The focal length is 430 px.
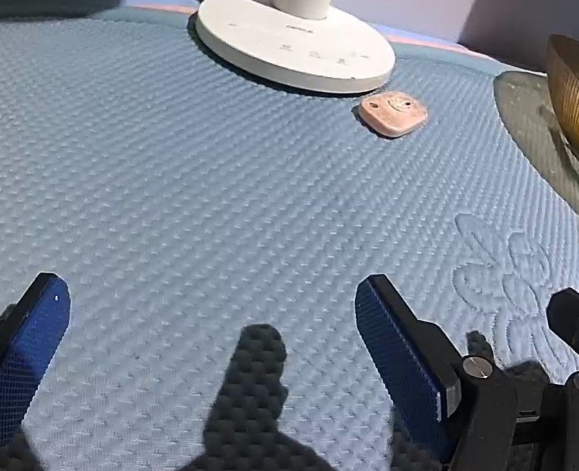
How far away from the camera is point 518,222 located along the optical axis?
9.42 inches

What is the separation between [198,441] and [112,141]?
14.3cm

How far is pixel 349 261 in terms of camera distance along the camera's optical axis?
18.3 cm

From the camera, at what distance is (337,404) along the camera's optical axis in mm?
140

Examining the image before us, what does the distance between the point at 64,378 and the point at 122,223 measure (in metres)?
0.069

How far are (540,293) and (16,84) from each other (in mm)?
318

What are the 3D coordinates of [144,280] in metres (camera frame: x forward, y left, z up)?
(0.148, 0.052, -0.017)

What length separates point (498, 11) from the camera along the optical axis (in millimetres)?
421

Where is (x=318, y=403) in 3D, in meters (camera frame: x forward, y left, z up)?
(0.138, -0.012, -0.058)

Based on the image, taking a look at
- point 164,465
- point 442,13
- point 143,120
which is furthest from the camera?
point 442,13

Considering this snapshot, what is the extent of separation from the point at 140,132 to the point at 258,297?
0.104 meters

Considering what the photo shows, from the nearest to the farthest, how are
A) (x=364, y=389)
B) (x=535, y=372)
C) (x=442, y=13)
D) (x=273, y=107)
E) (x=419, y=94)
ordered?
(x=364, y=389), (x=535, y=372), (x=273, y=107), (x=419, y=94), (x=442, y=13)

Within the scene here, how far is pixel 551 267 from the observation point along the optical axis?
22.1cm

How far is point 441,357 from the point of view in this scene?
86mm

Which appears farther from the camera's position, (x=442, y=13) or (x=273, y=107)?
(x=442, y=13)

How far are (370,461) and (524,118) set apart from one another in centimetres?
33.6

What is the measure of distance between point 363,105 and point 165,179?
5.40 inches

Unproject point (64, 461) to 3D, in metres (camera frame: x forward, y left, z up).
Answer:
(0.100, 0.061, -0.071)

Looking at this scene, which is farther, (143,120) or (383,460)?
(143,120)

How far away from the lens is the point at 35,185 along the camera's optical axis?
15.6cm

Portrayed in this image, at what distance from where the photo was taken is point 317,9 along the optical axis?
1.014 ft

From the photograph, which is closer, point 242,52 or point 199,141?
point 199,141

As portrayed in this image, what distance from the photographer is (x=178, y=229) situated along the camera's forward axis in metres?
0.167
